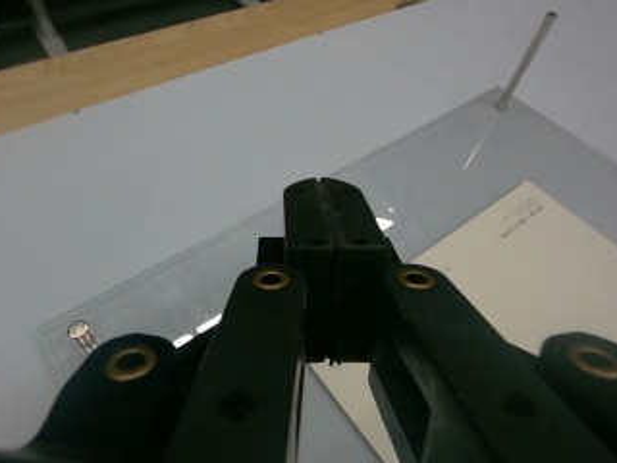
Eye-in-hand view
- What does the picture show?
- It shows a black two-fingered gripper over a pale surface, with a transparent panel that has upright rods at its corners and a cream, paper-like rectangle with small print.
- Which is further off, the spot at (70, 217) or the spot at (324, 201)?
- the spot at (70, 217)
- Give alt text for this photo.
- A closed black gripper in front of a clear panel and a cream sheet on a pale table.
- Please tell me the depth of the spot at (423, 174) as seen from the camera.
- 25.9 cm
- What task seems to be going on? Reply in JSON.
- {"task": "unclear", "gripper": "closed and empty"}
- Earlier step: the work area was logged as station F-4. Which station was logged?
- Station F-4
- Distance of the spot at (390, 411) from the lens?
- 7.7 cm
